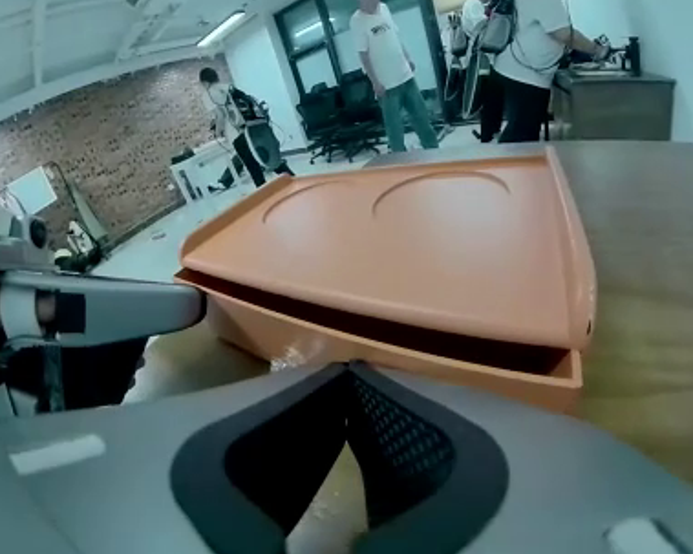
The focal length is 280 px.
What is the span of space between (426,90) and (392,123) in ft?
6.031

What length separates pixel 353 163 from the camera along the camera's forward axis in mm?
3090

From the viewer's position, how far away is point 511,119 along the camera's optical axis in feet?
4.096

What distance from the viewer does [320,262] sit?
0.140 metres

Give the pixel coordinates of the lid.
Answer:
(405, 227)

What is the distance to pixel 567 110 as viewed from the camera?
93.2cm

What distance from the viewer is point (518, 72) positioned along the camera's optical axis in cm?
105.6

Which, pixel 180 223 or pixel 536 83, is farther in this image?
pixel 180 223

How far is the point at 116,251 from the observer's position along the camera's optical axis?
3.449 meters

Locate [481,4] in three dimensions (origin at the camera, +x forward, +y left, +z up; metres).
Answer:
(1.447, -1.118, 2.170)

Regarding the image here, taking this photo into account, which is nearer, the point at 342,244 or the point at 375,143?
the point at 342,244

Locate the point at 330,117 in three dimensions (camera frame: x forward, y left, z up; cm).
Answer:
(345.7, 24.1, 221.6)

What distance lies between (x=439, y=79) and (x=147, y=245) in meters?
4.519

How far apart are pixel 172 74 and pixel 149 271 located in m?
3.776

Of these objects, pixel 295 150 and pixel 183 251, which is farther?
pixel 295 150

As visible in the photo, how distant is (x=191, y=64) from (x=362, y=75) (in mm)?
3446

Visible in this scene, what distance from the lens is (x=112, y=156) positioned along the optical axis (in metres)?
3.292

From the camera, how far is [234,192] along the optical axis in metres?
3.837
